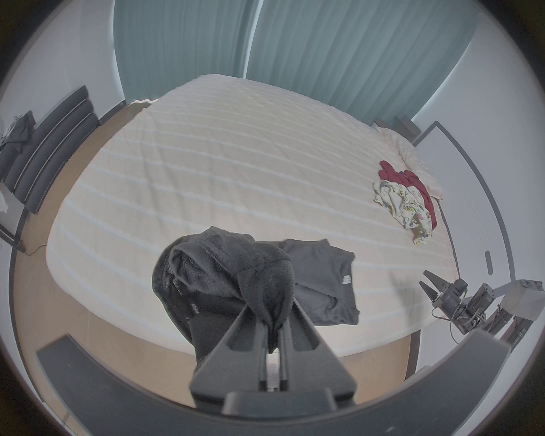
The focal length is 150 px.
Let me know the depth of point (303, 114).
0.716 meters.
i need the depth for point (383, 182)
0.531 meters.
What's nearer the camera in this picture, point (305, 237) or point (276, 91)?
Point (305, 237).
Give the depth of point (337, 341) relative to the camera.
0.271 meters.
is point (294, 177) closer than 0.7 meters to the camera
Yes.
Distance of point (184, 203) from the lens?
0.331 meters.
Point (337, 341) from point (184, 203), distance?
0.503 meters.
